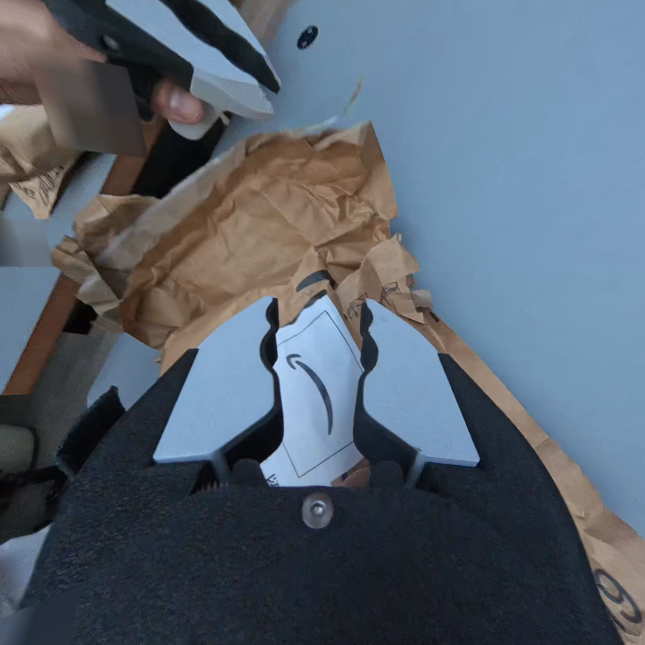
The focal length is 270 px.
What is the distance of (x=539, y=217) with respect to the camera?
0.736 feet

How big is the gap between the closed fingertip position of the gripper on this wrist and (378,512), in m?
0.105

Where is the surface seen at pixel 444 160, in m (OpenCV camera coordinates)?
(0.121, -0.160, 0.268)

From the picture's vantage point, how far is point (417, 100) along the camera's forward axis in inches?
11.49

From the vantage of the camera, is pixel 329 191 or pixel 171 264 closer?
pixel 329 191

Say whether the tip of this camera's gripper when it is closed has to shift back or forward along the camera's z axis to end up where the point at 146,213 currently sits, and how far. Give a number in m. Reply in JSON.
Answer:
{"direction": "forward", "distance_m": 0.103}

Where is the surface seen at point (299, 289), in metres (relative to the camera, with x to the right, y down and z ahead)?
(-0.017, -0.025, 0.206)

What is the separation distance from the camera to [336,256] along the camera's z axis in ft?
0.712

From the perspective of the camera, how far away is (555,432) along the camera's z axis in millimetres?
197

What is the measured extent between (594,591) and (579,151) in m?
0.302

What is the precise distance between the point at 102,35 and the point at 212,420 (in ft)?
0.622

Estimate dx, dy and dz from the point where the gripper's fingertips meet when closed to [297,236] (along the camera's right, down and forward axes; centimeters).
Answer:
(-2.1, -6.9, 10.5)

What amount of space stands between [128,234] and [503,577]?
324 mm

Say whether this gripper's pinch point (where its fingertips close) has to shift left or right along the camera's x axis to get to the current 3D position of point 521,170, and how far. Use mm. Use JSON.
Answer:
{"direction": "right", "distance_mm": 175}

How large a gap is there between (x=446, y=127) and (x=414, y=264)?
178mm

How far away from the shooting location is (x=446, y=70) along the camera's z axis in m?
0.283

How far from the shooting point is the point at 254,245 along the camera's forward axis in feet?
0.850

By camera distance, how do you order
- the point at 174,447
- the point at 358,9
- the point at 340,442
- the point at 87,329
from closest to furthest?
the point at 174,447 → the point at 340,442 → the point at 358,9 → the point at 87,329

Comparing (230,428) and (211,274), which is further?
(211,274)

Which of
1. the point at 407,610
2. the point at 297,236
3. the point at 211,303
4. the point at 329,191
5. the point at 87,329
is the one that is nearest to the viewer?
the point at 407,610

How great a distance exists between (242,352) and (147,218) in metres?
0.230

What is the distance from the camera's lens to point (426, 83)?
290mm

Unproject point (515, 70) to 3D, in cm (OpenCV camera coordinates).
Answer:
(18.0, -23.5, 25.2)

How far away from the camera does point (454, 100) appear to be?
0.273 m

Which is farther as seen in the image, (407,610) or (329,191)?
(329,191)

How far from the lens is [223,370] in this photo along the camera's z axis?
8.3cm

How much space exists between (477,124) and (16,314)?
69.0 centimetres
